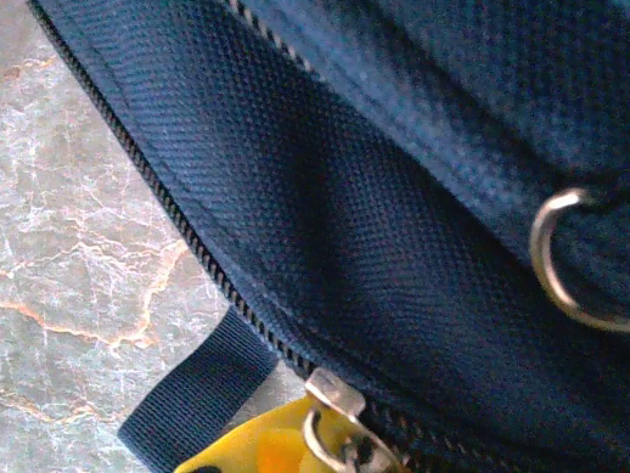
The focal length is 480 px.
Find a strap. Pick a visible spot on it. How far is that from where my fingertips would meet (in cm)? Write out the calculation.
Where the fingertips would meet: pixel (371, 414), depth ≈ 9.3 cm
Strap: pixel (185, 412), depth ≈ 15.9 cm
Forward = object depth − fingertip depth = 15.9 − 9.3 = 6.6 cm
Right of the fingertips ≈ -6.2 cm
Down from the fingertips ≈ 2.5 cm
Straight-line distance = √(forward² + right² + down²) = √(6.6² + (-6.2)² + 2.5²) = 9.4 cm
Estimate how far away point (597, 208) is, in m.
0.066
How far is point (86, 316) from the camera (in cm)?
19.1
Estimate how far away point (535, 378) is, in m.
0.069
